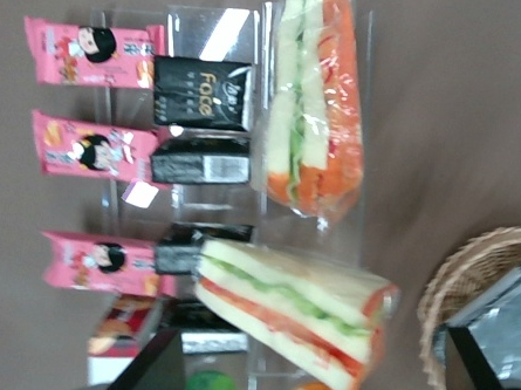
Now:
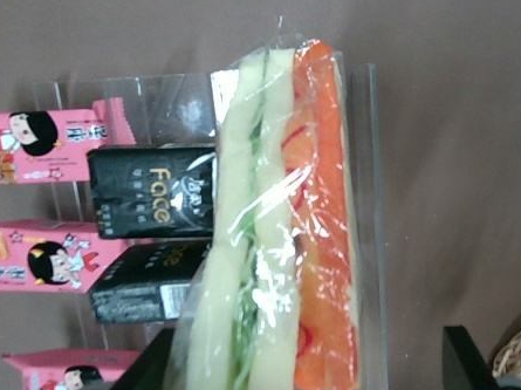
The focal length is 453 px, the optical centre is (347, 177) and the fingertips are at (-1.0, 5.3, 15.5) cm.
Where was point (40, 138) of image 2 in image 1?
[101, 50]
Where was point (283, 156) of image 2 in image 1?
[319, 51]
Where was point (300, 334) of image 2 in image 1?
[328, 148]
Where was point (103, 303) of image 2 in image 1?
[159, 166]
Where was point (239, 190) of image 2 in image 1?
[291, 67]
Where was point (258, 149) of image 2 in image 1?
[301, 46]
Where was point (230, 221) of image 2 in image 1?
[286, 83]
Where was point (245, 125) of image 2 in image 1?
[293, 32]
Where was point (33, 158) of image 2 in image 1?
[93, 65]
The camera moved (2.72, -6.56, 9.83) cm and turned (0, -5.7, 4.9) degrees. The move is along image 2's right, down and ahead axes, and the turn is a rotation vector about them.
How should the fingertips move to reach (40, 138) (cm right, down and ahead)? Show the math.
In image 1: (101, 50)
Lens distortion: small
Without the rotation = (101, 50) rotated by (0, 5.7, -4.9) degrees = (147, 75)
Parallax in x = 147 - 40 = 107 px
Pixels from centre = 147 - 347 = -200 px
Depth = (focal length * move right - pixels from centre * move ahead) / parallax = (453 * 2.72 - (-200) * 9.83) / 107 = (1232.16 - (-1966)) / 107 = 3198.16 / 107 = 29.9 cm
Right of the camera ≈ -20.5 cm
Down from the camera ≈ -2.6 cm
From the fingertips = (right, down, depth) - fingertips = (-20.5, -2.6, 29.9) - (-1.0, 5.3, 15.5) = (-19.5, -7.9, 14.4) cm
If I closed now, would that point be between the fingertips? no
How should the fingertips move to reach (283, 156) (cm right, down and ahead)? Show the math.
In image 1: (319, 51)
Lens distortion: small
Without the rotation = (319, 51) rotated by (0, 5.7, -4.9) degrees = (353, 52)
Parallax in y = 52 - 156 = -104 px
Pixels from centre = 52 - 177 = -125 px
Depth = (focal length * move down - pixels from centre * move ahead) / parallax = (453 * (-6.56) - (-125) * 9.83) / (-104) = (-2971.68 - (-1228.75)) / (-104) = -1742.93 / (-104) = 16.8 cm
Right of the camera = (x - centre x) * depth / focal length = (283 - 347) * 16.8 / 453 = -2.4 cm
Down from the camera = (y - centre y) * depth / focal length = (156 - 177) * 16.8 / 453 = -0.8 cm
From the fingertips = (right, down, depth) - fingertips = (-2.4, -0.8, 16.8) - (-1.0, 5.3, 15.5) = (-1.4, -6.1, 1.3) cm
If I closed now, would that point be between the fingertips? no
